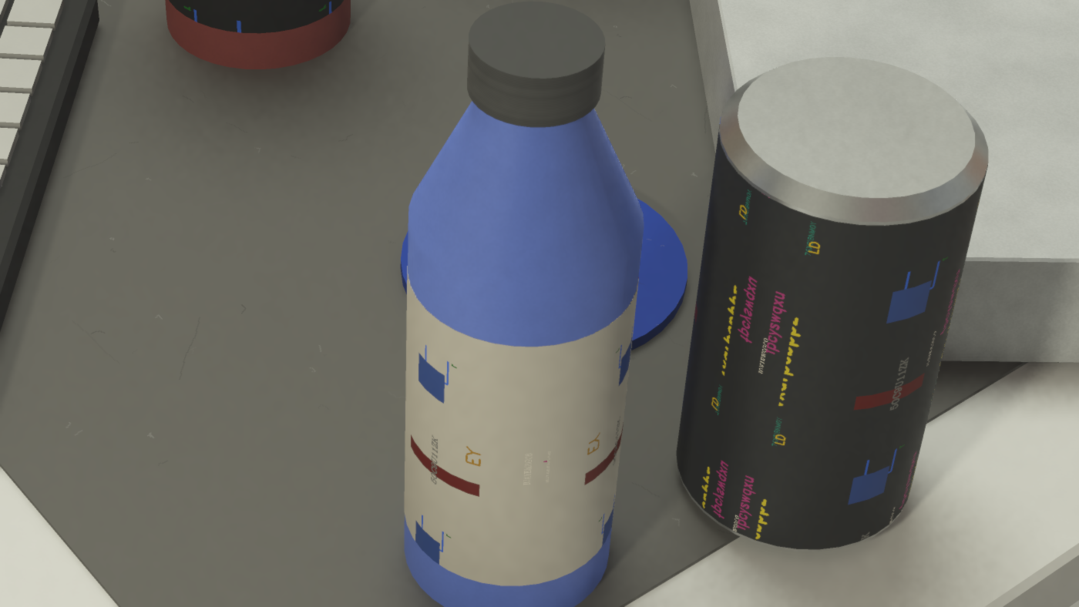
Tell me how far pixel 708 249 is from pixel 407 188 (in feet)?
0.572

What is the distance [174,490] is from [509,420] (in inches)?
4.88

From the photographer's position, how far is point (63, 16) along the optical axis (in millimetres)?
724

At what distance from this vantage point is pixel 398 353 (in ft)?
2.051

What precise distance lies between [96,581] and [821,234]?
21.1 cm

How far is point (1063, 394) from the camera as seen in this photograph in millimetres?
628

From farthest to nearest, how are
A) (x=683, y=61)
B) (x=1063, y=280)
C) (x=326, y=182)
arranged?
(x=683, y=61), (x=326, y=182), (x=1063, y=280)

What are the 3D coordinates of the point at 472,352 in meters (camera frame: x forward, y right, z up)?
(0.490, -0.016, -0.011)

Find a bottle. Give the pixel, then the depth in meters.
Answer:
(519, 323), 0.481 meters

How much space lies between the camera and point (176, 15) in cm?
73.1

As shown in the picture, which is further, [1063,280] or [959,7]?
[959,7]

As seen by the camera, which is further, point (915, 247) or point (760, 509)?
point (760, 509)

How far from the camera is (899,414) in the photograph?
1.780ft

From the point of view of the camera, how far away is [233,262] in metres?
0.653

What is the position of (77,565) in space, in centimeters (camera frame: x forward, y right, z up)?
(55.9, -12.2, -6.9)

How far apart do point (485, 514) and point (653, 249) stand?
16.3cm

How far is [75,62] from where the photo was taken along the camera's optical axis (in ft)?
2.325

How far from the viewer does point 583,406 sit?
0.504 metres
